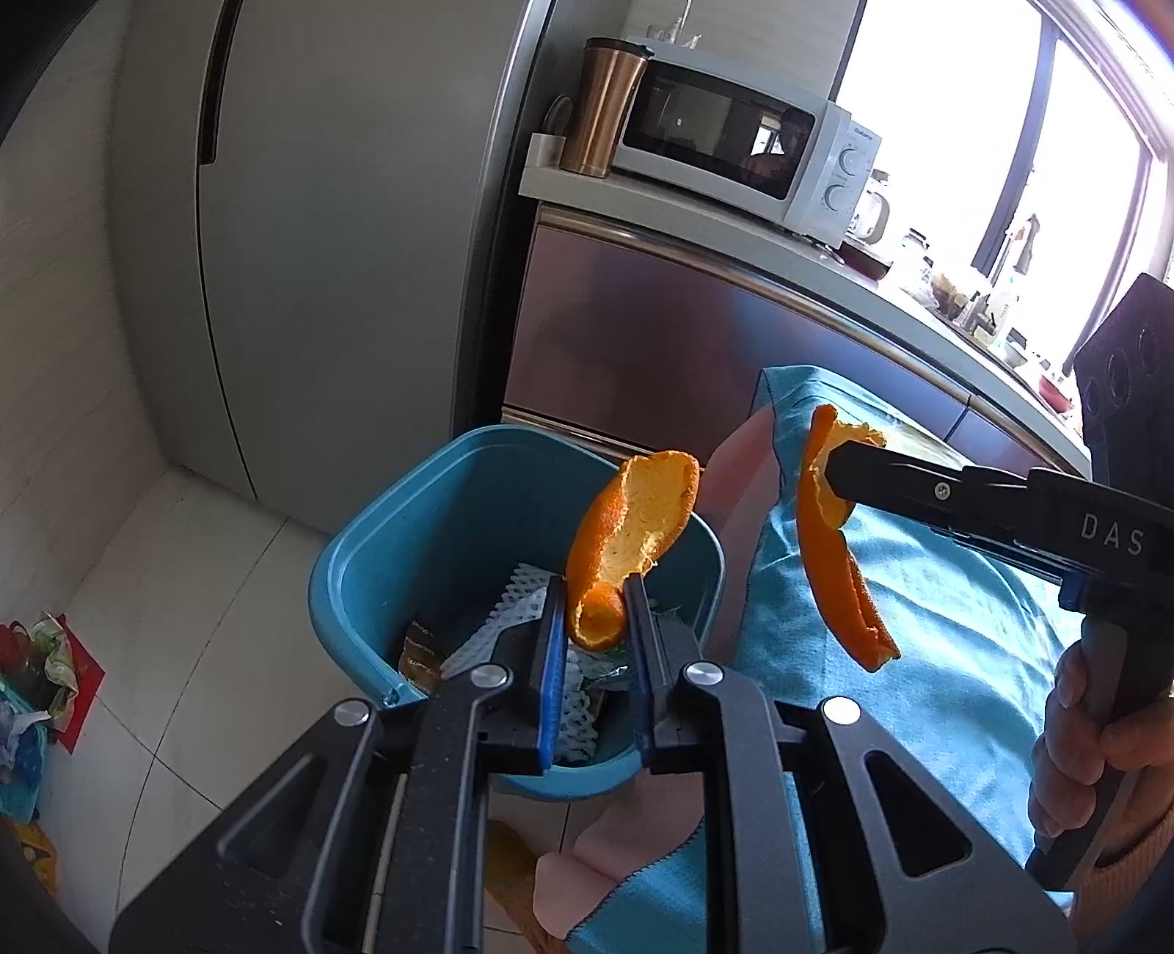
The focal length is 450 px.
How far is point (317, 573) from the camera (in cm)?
18.5
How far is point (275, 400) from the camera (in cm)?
63.8
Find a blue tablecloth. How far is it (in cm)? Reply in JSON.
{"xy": [940, 661], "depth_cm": 16.7}
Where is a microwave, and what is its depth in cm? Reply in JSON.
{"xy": [734, 140], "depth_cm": 53.8}
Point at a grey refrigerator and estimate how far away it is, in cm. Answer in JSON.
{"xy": [353, 221], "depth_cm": 43.5}
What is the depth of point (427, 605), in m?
0.322
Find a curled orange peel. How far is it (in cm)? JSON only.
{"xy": [632, 536], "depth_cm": 13.0}
